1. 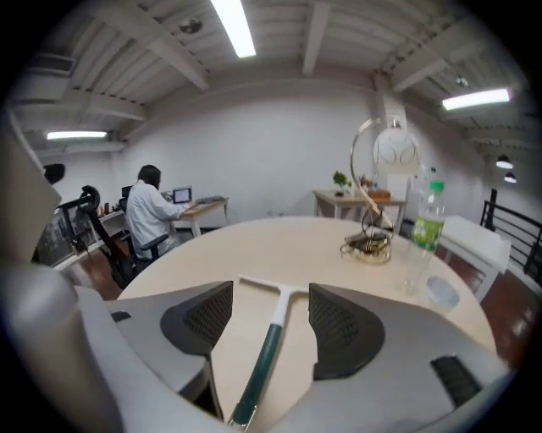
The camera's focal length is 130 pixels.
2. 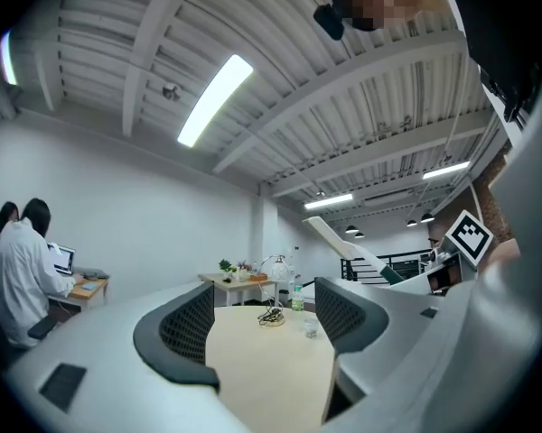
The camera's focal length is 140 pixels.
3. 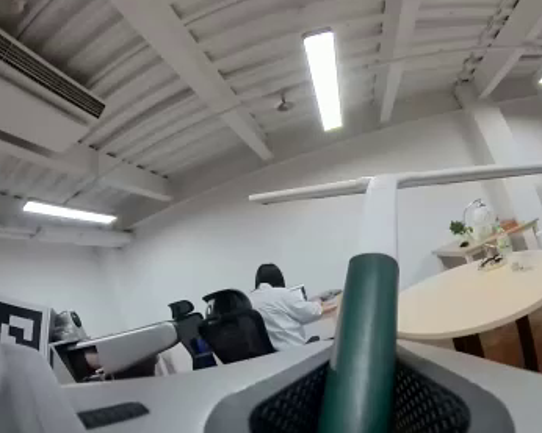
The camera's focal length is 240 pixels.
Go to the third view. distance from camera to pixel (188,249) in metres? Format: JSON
{"estimate_m": 3.679}

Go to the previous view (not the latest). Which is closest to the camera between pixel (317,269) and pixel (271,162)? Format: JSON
{"estimate": "pixel (271,162)"}

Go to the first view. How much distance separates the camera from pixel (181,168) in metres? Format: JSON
{"estimate_m": 2.109}

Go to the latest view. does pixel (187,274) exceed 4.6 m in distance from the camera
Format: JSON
{"estimate": false}

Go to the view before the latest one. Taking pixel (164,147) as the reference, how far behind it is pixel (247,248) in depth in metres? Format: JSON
{"estimate_m": 1.264}

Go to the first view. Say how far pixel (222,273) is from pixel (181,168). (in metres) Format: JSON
{"estimate_m": 2.647}

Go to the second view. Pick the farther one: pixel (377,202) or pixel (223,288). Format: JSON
{"estimate": "pixel (377,202)"}

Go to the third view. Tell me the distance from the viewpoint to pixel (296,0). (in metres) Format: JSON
{"estimate_m": 1.490}

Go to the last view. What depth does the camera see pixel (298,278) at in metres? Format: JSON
{"estimate_m": 3.148}

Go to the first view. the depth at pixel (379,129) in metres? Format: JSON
{"estimate_m": 1.689}

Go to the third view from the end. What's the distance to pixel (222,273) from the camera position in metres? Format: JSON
{"estimate_m": 0.340}

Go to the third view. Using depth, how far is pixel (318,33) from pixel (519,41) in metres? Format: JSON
{"estimate_m": 2.483}

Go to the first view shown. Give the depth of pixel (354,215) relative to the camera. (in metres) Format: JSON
{"estimate_m": 2.250}

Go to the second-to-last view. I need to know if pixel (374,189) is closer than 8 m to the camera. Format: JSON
{"estimate": true}

